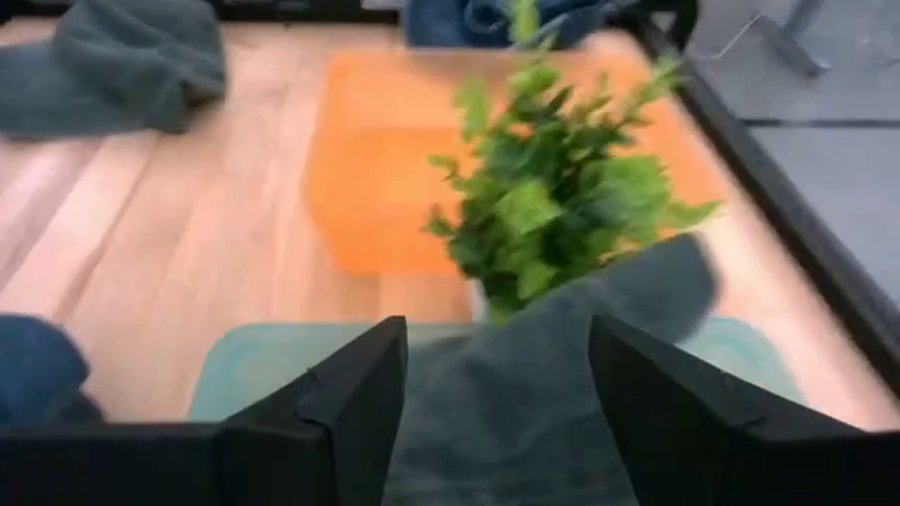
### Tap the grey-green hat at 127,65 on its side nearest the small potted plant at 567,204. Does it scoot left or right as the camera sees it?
left

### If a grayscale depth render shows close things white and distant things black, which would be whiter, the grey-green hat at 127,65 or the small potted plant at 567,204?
the small potted plant

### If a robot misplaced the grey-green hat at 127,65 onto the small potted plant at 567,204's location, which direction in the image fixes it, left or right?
left

